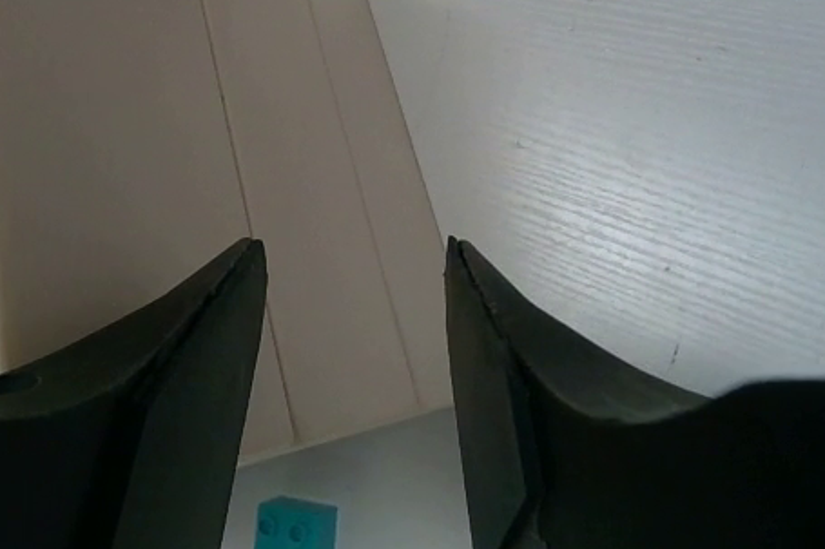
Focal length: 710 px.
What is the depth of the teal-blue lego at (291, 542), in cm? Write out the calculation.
Real span: about 3.6 cm
Edge pixels: (256, 540), (334, 546)
Span in pixels = sqrt((334 - 256)^2 + (546 - 540)^2) = 78 px
Distance from the camera = focal length * real span / span in pixels = 710 * 3.6 / 78 = 32.8 cm
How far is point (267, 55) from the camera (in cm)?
22.9
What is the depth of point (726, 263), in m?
0.284
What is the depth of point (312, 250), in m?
0.213
